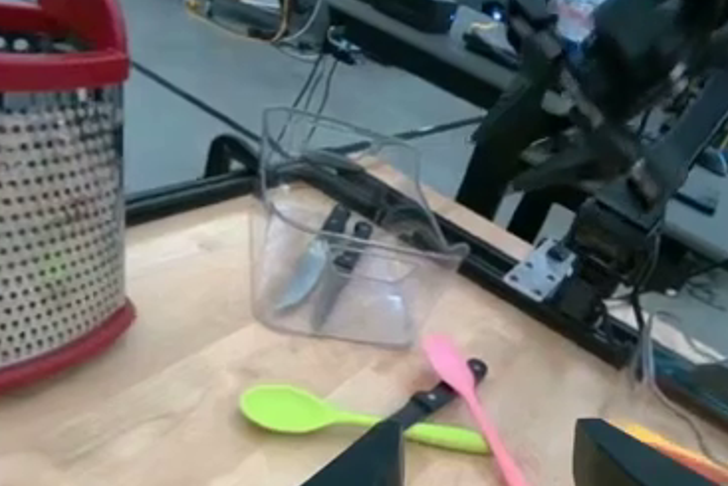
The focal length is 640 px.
i need the depth for the knife at (310,264)
I need it in centimetres. Approximately 49.6 centimetres
The knife at (310,264) sideways from the fingers: how far? I need it in centimetres. 9.9 centimetres left
